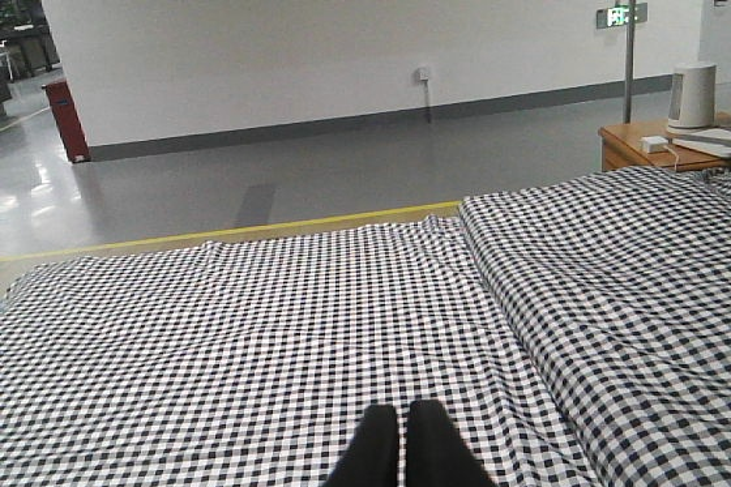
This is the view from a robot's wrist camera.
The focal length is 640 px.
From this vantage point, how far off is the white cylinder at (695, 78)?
1.797 metres
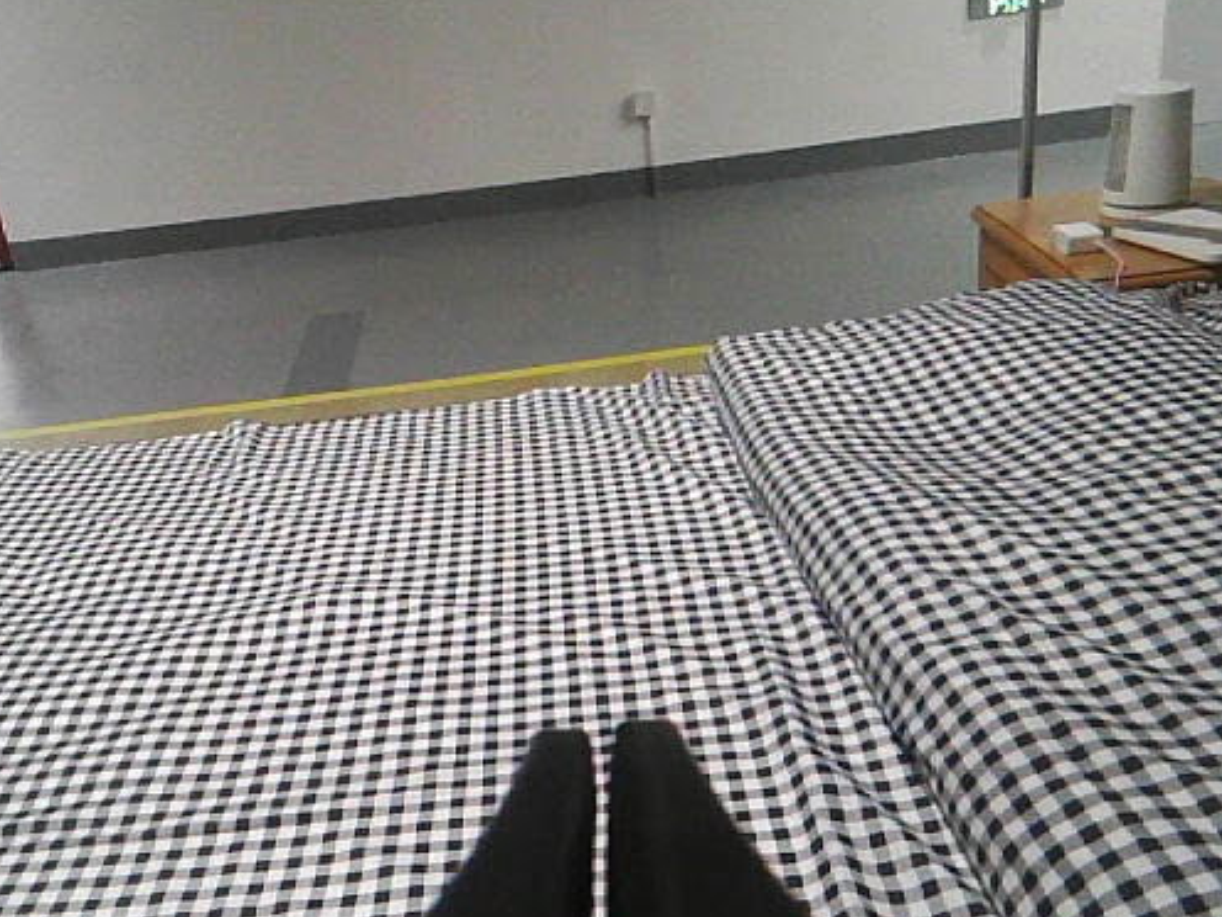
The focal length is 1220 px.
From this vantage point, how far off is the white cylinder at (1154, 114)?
1.797 metres
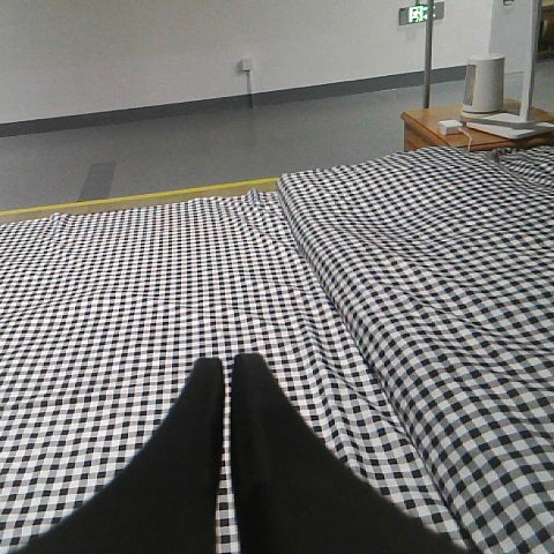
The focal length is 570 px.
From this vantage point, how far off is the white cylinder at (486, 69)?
1.798 metres
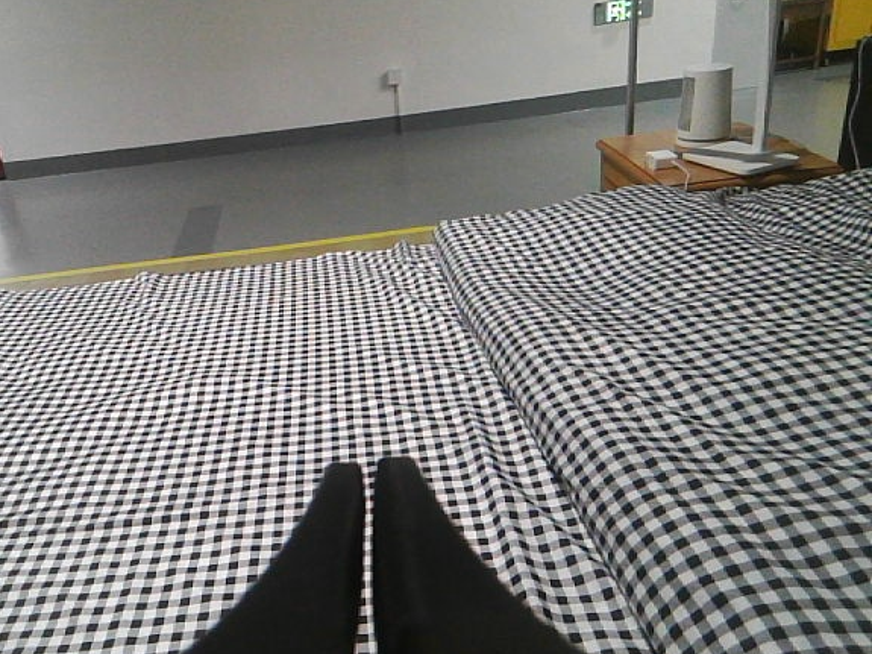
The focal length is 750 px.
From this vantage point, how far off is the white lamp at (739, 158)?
1.708 metres
